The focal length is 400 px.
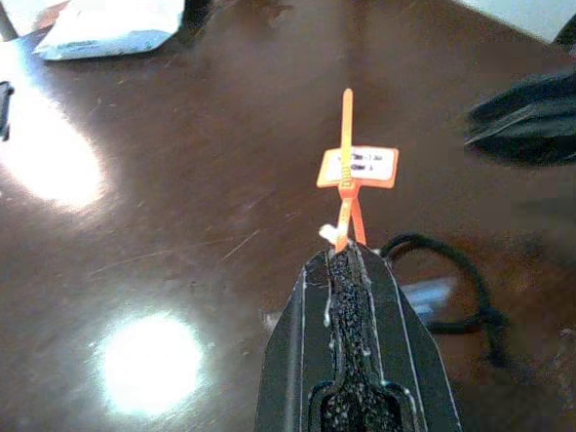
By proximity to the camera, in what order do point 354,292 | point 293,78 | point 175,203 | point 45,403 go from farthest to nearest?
point 293,78 > point 175,203 > point 45,403 > point 354,292

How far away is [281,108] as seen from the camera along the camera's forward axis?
34.6cm

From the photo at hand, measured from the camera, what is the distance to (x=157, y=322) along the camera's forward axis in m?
0.244

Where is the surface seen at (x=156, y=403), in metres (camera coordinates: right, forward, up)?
(-0.071, 0.216, -0.101)

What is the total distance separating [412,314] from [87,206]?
0.294 meters

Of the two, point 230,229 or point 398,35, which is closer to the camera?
point 230,229

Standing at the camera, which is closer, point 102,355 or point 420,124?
point 102,355

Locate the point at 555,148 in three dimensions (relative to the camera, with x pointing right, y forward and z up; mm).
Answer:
(118, 172, 30)

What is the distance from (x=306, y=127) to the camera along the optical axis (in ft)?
1.076

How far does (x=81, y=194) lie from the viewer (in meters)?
0.317

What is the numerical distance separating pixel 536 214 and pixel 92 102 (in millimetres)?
394

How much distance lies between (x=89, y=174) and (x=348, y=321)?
0.314 meters

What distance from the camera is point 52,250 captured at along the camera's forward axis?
287 millimetres

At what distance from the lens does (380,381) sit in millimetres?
66

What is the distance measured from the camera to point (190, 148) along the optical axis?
33.2 cm

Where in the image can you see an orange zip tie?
[346,166]

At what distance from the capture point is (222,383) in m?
0.218

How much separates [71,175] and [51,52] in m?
0.190
